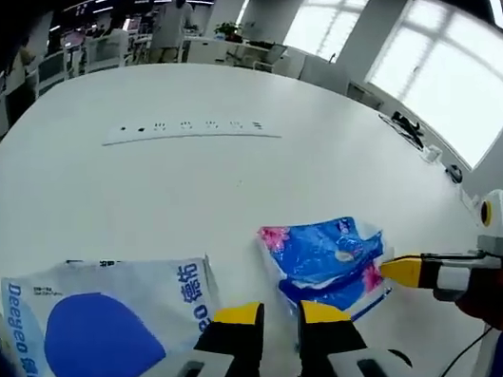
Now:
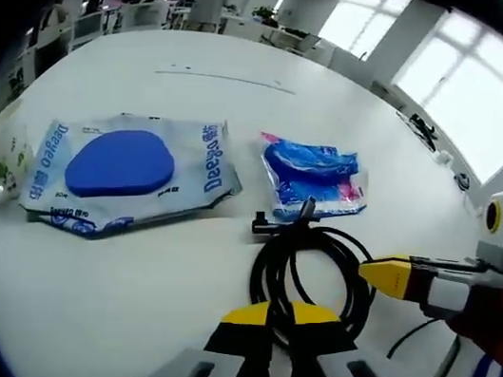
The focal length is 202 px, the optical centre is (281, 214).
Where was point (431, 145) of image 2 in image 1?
[418, 143]
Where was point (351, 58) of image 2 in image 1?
[321, 62]
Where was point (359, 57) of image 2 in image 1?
[329, 60]
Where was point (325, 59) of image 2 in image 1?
[295, 68]
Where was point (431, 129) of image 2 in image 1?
[416, 126]
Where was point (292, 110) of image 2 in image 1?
[282, 171]
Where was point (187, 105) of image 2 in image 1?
[146, 209]
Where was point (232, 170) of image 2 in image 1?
hidden
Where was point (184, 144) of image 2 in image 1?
[161, 307]
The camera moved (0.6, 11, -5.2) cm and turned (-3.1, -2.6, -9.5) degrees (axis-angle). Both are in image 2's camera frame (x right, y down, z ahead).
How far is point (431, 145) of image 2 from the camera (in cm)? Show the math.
Match in image 1: (418, 143)
Lens distortion: too large to triangulate
Depth by eye: about 107.8 cm
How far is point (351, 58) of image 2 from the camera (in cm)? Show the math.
Match in image 1: (321, 62)
Lens distortion: too large to triangulate
Depth by eye: about 126.0 cm
